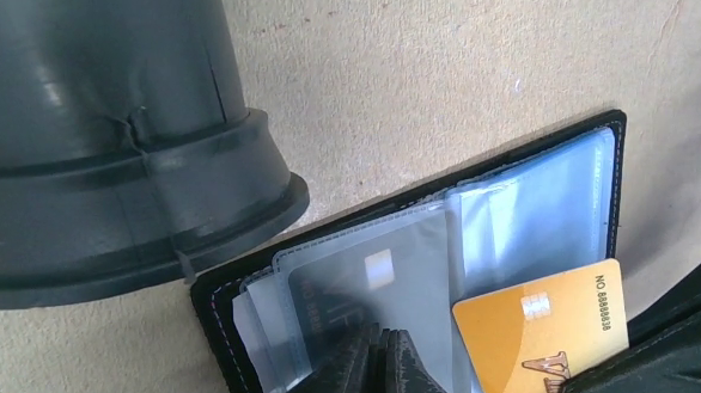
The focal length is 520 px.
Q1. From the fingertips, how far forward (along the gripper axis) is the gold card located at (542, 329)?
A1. 1.4 cm.

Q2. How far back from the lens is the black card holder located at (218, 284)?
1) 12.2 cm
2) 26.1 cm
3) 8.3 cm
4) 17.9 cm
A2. 1) 12.2 cm

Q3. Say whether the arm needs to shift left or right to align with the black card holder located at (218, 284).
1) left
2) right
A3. 1) left

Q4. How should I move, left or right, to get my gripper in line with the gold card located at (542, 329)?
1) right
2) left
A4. 1) right

